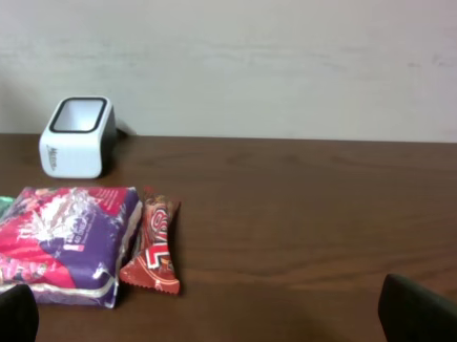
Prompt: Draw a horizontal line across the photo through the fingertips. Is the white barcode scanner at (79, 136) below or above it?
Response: above

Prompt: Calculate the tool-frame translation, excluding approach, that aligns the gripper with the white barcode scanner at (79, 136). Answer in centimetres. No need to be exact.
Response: left: 17cm, down: 6cm

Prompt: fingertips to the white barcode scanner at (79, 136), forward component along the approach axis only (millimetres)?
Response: 373mm

